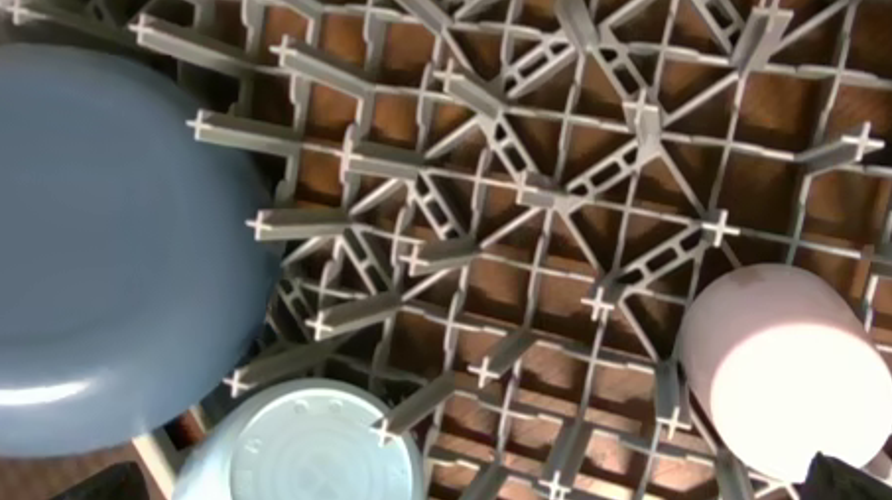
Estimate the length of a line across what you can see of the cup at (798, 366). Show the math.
Real size ≈ 5.8 cm
Endpoints: (711, 422), (860, 327)
Apparent size = √((860 − 711)² + (422 − 327)²) = 177 px
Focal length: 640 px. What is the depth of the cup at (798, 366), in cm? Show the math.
Depth = focal length × real size ÷ apparent size = 640 × 5.8 ÷ 177 = 21.0 cm
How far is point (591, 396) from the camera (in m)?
0.34
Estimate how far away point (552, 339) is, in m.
0.33
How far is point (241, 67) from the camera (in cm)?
35.2
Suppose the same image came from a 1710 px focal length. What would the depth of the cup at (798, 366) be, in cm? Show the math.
Depth = focal length × real size ÷ apparent size = 1710 × 5.8 ÷ 177 = 56.0 cm
